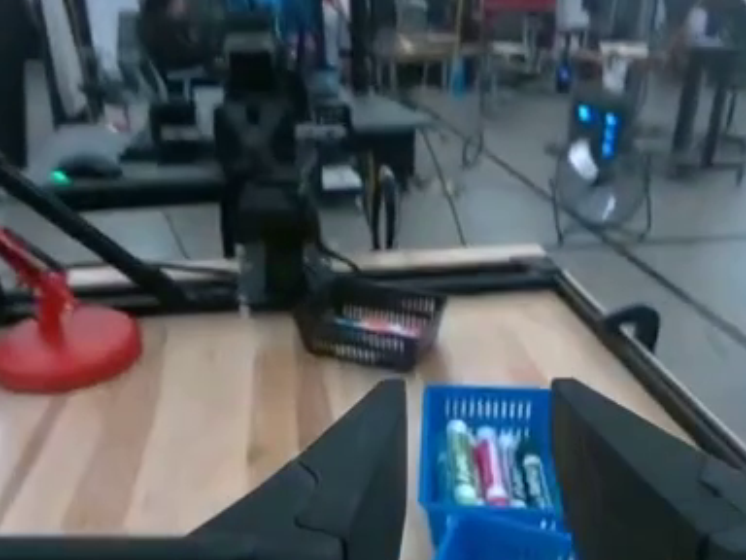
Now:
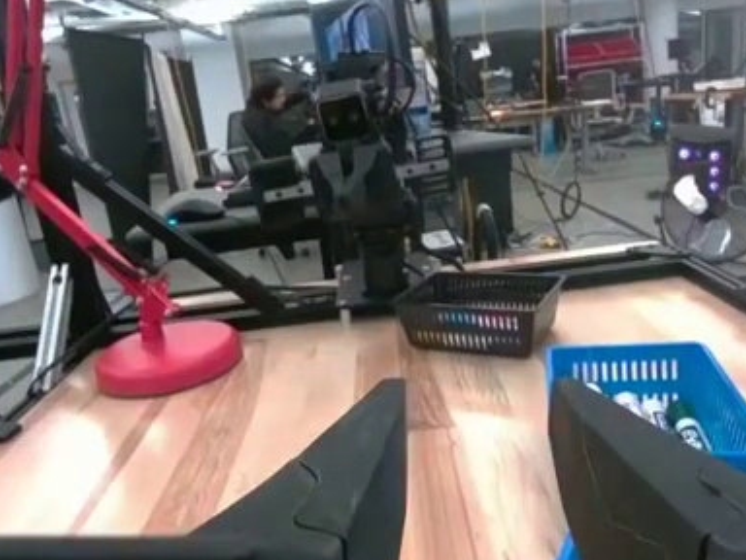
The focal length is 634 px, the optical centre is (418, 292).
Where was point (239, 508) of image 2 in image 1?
on the gripper
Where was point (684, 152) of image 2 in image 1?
[584, 113]
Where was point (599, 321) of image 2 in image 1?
[477, 336]
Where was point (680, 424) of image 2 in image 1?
[526, 461]
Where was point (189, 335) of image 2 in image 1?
[89, 329]
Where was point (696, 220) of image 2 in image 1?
[586, 187]
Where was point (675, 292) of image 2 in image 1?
[546, 310]
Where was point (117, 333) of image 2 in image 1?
[8, 316]
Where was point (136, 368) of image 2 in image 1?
[35, 363]
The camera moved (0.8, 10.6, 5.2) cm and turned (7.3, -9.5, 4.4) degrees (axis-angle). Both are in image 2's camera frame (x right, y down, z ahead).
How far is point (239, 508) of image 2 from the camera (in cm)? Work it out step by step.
Same point in image 1: it moves with the camera, so can't triangulate
Depth by eye ≈ 6.4 cm
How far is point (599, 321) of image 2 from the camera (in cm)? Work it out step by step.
Same point in image 1: (477, 336)
Lens distortion: small
Corrected for the turn = (477, 336) rotated by (-7.3, 9.5, -4.4) degrees = (594, 412)
Disparity in y = 412 - 321 = 91 px
Pixels from centre = 412 - 292 = 120 px
Depth = (focal length * move down - pixels from centre * move ahead) / disparity = (634 * 10.6 - 120 * 5.2) / 91 = (6720.4 - 624) / 91 = 6096.4 / 91 = 67.0 cm
